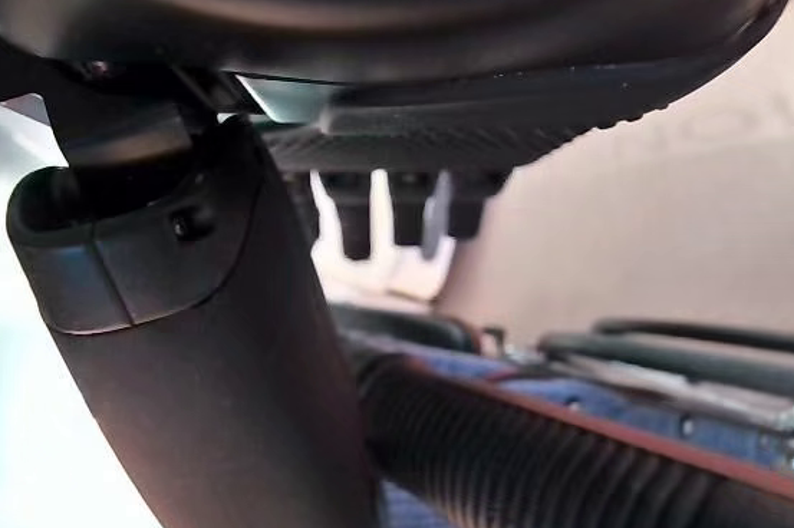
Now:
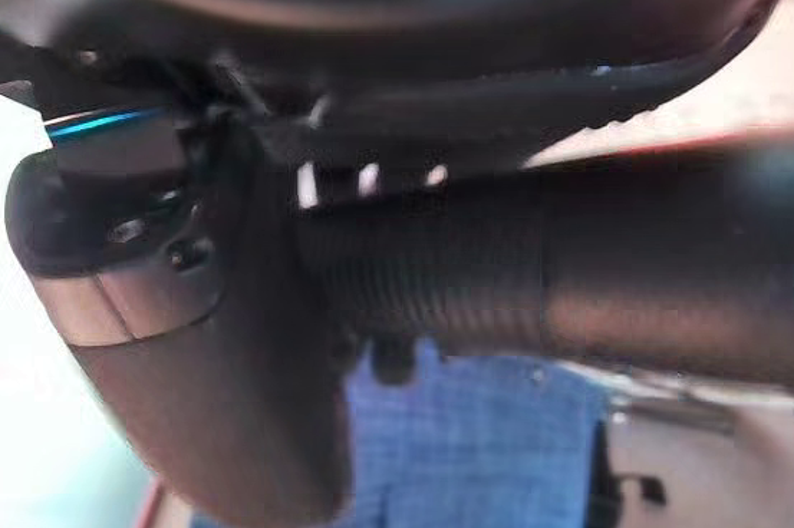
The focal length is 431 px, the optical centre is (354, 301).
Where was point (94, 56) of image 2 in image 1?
on the gripper
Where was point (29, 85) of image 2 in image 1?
on the gripper
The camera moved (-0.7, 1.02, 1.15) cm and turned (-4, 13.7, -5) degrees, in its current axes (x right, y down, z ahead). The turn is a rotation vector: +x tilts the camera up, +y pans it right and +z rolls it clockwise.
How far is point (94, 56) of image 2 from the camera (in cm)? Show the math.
In image 1: it moves with the camera, so can't triangulate
Estimated depth ≈ 5.1 cm
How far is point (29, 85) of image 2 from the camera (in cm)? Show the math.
In image 1: it moves with the camera, so can't triangulate
Estimated depth ≈ 5.3 cm
